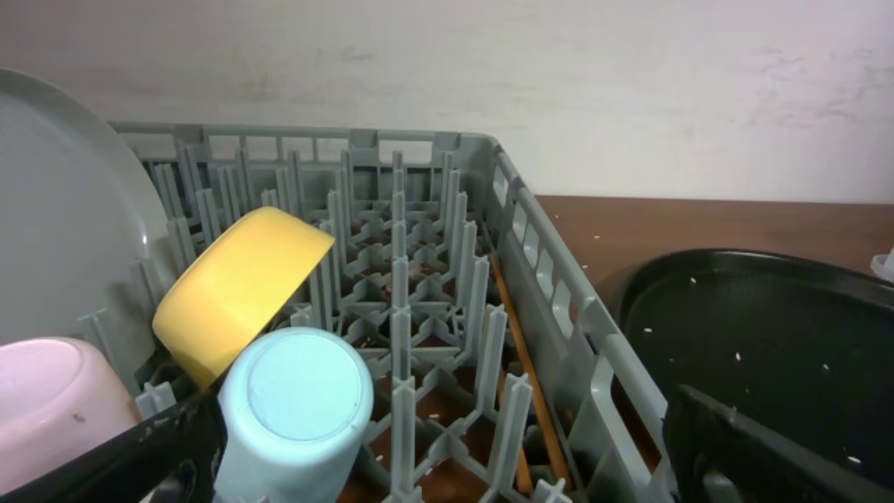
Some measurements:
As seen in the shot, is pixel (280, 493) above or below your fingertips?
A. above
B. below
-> B.
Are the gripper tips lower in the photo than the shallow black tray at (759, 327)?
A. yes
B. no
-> A.
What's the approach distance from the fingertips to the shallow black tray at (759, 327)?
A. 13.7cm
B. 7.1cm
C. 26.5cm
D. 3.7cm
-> C.
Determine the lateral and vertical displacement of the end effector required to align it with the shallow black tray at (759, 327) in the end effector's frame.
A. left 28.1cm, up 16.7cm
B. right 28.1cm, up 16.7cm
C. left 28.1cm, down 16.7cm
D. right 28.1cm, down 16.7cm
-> D.
